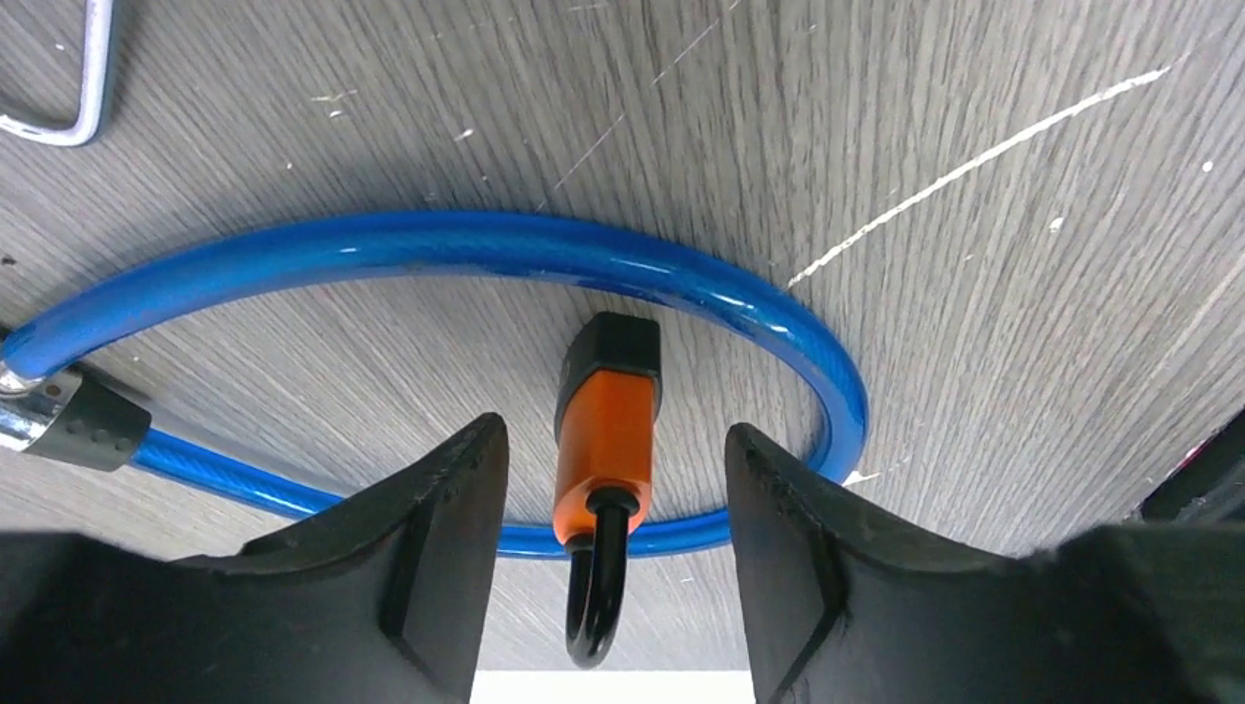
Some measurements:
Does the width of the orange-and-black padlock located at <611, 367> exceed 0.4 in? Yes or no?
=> Yes.
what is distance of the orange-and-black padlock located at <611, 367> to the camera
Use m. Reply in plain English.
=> The estimated depth of the orange-and-black padlock located at <611, 367> from the camera is 0.142 m.
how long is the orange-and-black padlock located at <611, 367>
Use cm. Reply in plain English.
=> End to end, the orange-and-black padlock located at <611, 367> spans about 7.5 cm.
